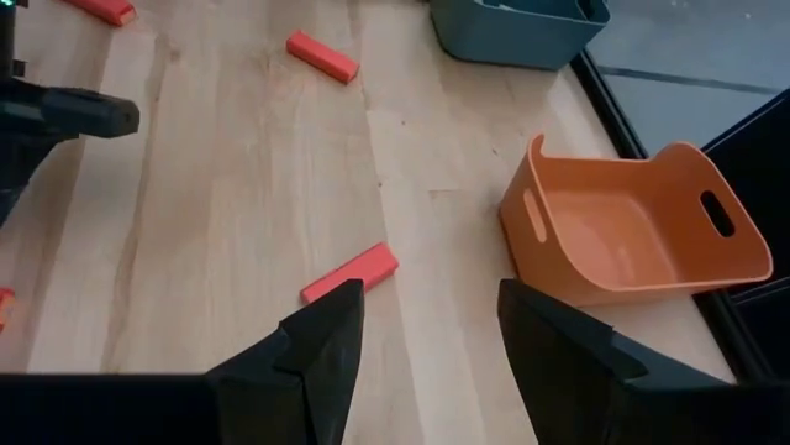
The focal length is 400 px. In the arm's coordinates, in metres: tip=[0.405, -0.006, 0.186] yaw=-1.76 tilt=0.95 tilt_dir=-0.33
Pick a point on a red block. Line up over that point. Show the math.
Red block: at (330, 61)
Spot straight below the gripper: (358, 404)
Gap right in the picture ~ -0.051 m
Gap up in the picture ~ 0.317 m
Picture right, in the arm's axes = (cos(yaw), sin(yaw)) = (cos(-1.76), sin(-1.76)) = (-0.188, -0.982)
Picture up, in the arm's axes = (-sin(yaw), cos(yaw)) = (0.982, -0.188)
Move = gap right * picture right + gap up * picture up = -0.051 * (-0.188, -0.982) + 0.317 * (0.982, -0.188) = (0.321, -0.010) m
New position = tip + move = (0.405, -0.006) + (0.321, -0.010) = (0.726, -0.016) m
Distance to move = sqrt(0.321**2 + (-0.010)**2) = 0.321 m
Lined up already (within 0.02 m)? 0.321 >= 0.02, so no
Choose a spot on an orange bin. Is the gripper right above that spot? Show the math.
Orange bin: at (630, 229)
Spot straight below the gripper: (358, 404)
Gap right in the picture ~ 0.272 m
Gap up in the picture ~ 0.175 m
Picture right, in the arm's axes = (cos(yaw), sin(yaw)) = (cos(-1.76), sin(-1.76)) = (-0.188, -0.982)
Picture up, in the arm's axes = (-sin(yaw), cos(yaw)) = (0.982, -0.188)
Move = gap right * picture right + gap up * picture up = 0.272 * (-0.188, -0.982) + 0.175 * (0.982, -0.188) = (0.121, -0.300) m
New position = tip + move = (0.405, -0.006) + (0.121, -0.300) = (0.526, -0.306) m
Distance to move = sqrt(0.121**2 + (-0.300)**2) = 0.323 m
Lined up (within 0.02 m)? 0.323 >= 0.02, so no
